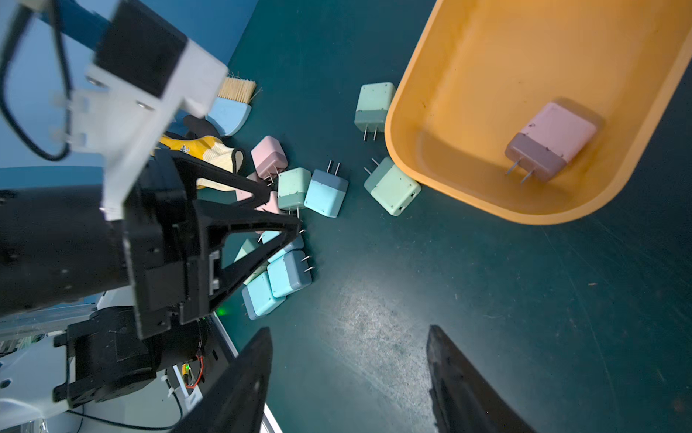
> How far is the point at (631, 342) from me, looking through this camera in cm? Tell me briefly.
The camera is 18.6 centimeters from the point at (631, 342).
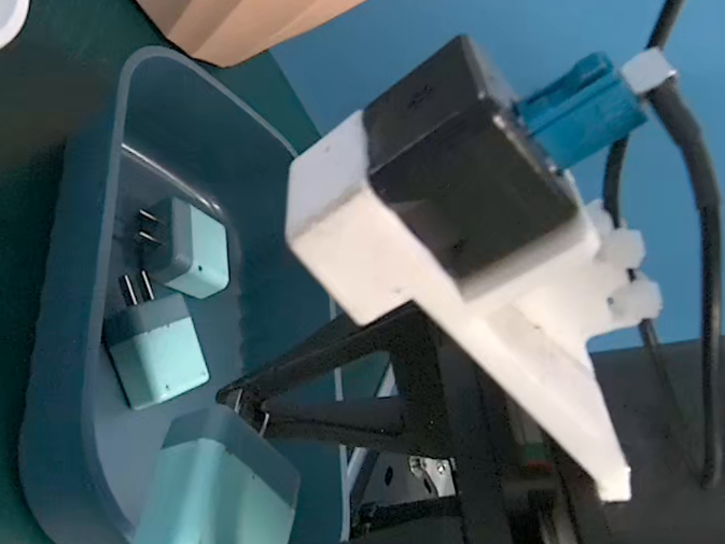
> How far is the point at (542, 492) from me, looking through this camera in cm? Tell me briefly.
The camera is 19.4 centimeters from the point at (542, 492).
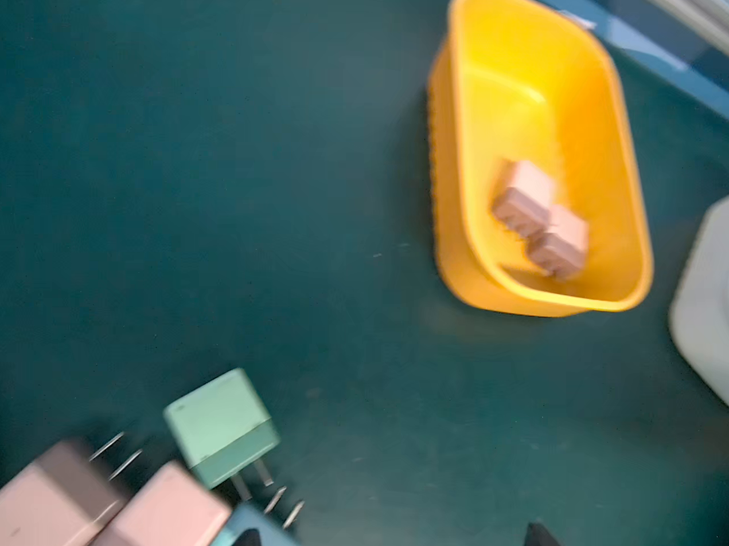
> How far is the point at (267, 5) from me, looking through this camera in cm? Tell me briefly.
The camera is 31.9 centimeters from the point at (267, 5).
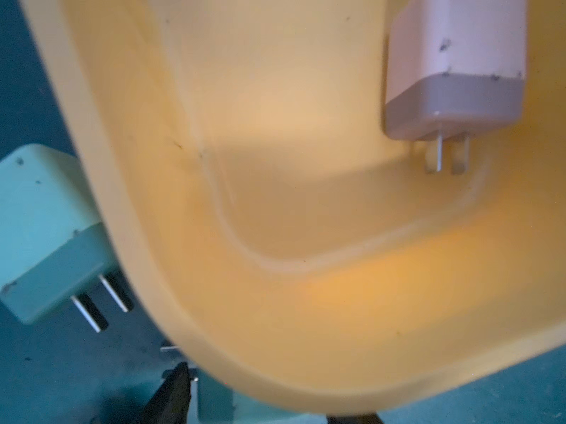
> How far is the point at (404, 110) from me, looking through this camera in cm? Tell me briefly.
The camera is 9.9 centimeters from the point at (404, 110).
